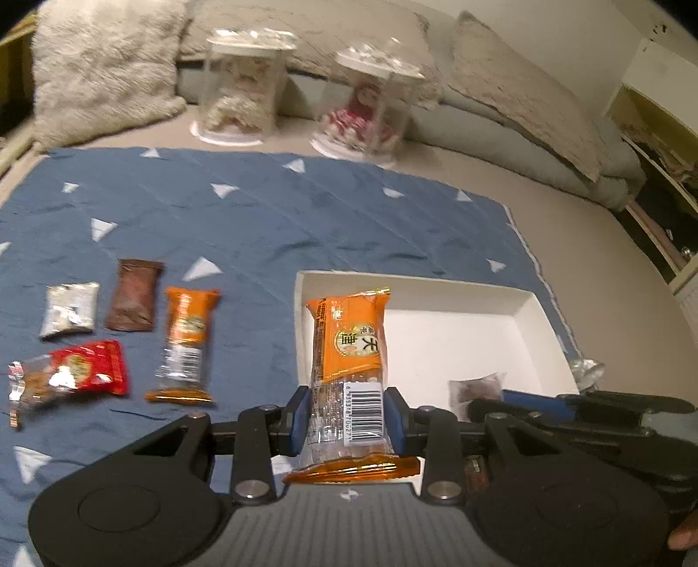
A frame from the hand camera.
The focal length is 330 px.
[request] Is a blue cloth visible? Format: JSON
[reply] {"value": true}
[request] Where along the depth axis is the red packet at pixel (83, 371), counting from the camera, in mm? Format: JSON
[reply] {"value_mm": 212}
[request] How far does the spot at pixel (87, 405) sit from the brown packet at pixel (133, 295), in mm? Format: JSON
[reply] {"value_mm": 128}
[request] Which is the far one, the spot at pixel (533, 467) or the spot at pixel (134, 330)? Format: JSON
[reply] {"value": "spot at pixel (134, 330)"}
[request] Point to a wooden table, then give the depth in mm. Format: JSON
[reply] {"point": null, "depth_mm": null}
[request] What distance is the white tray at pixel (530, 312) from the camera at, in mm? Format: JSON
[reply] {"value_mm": 406}
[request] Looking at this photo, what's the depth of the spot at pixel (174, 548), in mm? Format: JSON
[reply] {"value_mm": 39}
